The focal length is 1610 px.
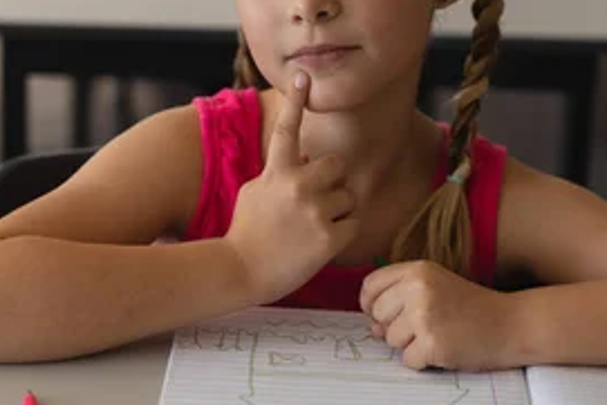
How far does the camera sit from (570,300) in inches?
41.7

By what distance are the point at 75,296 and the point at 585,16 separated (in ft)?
4.05

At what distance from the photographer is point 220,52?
2049 mm

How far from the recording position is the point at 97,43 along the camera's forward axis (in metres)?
2.05

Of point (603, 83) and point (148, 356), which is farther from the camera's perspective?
point (603, 83)

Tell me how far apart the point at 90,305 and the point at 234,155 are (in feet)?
0.87

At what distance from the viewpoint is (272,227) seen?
1081mm

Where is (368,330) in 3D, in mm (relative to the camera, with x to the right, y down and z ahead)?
(44, 86, 1091)

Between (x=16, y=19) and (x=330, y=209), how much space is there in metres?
1.02

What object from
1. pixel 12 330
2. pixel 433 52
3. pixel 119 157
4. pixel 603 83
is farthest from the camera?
pixel 603 83

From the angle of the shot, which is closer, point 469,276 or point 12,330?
point 12,330

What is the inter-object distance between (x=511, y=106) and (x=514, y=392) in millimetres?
3029

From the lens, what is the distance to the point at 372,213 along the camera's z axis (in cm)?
126

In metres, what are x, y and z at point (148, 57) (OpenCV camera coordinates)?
(-0.20, -0.19, 2.06)

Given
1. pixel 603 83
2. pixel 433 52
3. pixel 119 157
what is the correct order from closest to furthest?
pixel 119 157 < pixel 433 52 < pixel 603 83

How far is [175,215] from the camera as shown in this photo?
1251 millimetres

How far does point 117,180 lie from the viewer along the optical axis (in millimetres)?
1215

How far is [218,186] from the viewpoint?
1.26 meters

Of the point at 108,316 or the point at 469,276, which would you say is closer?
the point at 108,316

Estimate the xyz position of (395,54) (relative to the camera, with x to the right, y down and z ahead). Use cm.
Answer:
(6, -10, 113)

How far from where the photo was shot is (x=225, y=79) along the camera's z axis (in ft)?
6.92

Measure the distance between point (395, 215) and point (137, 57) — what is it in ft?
2.82

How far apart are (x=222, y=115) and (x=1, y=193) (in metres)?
0.21
